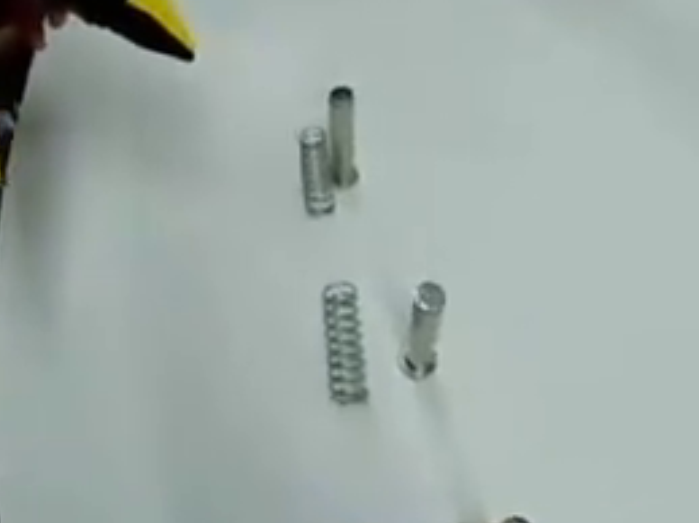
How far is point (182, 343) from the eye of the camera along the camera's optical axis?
254 millimetres

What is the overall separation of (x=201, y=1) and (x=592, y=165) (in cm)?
32.7

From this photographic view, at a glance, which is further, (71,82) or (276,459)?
(71,82)

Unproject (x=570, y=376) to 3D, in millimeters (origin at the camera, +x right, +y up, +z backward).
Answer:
(97, -51, -236)

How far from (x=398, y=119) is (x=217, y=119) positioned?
11.0cm

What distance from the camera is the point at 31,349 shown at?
0.255 metres

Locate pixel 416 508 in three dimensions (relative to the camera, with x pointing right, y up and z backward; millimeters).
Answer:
(24, -97, -208)

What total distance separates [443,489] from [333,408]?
57mm

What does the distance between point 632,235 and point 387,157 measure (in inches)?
5.56

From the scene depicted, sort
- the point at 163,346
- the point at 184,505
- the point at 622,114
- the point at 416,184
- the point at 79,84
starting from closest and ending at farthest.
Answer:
the point at 184,505 → the point at 163,346 → the point at 416,184 → the point at 622,114 → the point at 79,84

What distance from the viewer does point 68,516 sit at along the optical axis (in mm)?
209

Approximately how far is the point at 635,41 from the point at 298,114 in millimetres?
271

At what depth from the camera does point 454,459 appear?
0.717 feet

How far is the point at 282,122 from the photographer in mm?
332

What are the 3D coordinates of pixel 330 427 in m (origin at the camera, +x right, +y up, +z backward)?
(-0.009, -0.068, -0.229)

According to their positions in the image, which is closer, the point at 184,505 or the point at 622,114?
the point at 184,505

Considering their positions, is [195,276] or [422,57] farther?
[422,57]

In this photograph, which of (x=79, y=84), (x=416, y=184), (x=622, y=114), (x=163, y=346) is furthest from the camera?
(x=79, y=84)

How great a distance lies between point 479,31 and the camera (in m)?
0.386

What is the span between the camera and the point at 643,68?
0.366 metres

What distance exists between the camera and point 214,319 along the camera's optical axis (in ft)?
0.853

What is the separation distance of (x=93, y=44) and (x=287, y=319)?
0.303 m

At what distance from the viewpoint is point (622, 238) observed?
27.8 centimetres
